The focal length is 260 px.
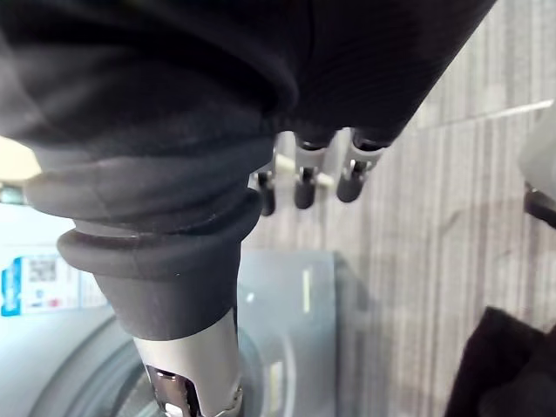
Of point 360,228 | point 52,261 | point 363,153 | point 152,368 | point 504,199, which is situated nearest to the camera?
point 152,368

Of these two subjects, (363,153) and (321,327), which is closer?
(363,153)

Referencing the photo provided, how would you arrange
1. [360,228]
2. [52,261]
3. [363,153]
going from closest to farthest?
[363,153] < [52,261] < [360,228]

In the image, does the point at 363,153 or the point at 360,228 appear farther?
the point at 360,228

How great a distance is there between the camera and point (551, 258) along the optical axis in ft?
1.46

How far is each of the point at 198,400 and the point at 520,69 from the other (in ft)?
2.24

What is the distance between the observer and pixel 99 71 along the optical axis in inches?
1.54

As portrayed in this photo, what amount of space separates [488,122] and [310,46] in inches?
24.13

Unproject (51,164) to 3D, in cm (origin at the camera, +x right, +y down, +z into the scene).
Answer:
(-4.2, -0.8, 4.8)

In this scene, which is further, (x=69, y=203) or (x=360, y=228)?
(x=360, y=228)

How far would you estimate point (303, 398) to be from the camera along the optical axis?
0.65 m

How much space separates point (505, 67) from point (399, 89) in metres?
0.61

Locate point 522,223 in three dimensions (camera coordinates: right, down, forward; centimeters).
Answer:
(43.4, 2.7, 47.4)

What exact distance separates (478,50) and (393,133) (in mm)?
597

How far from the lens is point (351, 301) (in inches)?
26.79

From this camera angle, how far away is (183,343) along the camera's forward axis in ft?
0.23

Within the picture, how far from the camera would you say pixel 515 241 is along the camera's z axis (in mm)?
479

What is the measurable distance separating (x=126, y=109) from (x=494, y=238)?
0.63m

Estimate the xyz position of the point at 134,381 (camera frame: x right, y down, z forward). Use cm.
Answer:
(-20.4, 24.7, 35.9)

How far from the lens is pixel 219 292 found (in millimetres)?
70

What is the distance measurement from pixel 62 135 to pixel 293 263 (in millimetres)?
624

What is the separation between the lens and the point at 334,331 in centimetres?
71.0

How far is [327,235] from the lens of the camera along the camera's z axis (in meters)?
0.73
